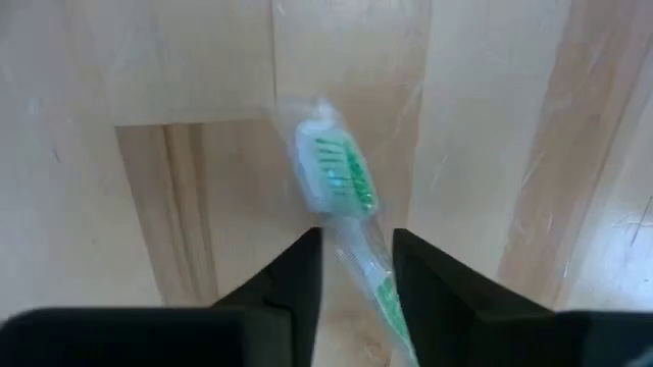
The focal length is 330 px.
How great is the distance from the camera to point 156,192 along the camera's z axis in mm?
98

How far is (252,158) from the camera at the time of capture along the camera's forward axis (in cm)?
9.9

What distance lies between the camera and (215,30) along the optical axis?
8.3 cm

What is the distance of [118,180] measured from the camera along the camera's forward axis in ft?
0.31

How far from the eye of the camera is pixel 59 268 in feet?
0.33

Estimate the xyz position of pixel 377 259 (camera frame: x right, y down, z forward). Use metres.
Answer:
(0.019, 0.028, 0.123)

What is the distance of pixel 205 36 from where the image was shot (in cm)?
8.3

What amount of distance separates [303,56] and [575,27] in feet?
0.28

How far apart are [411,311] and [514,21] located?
0.09m

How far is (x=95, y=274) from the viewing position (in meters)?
0.10

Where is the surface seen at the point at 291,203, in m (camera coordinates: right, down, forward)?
(-0.011, 0.006, 0.107)

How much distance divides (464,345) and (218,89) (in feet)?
0.27

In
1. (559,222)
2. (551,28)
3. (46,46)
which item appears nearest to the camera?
(46,46)

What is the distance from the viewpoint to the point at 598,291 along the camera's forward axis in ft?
0.52

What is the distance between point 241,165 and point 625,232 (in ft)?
0.55

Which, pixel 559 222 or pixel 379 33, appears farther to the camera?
pixel 559 222

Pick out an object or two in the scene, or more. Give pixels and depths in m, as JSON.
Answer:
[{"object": "wrapped toothbrush", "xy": [337, 173], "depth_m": 0.105}]

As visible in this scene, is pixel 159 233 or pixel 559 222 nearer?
pixel 159 233
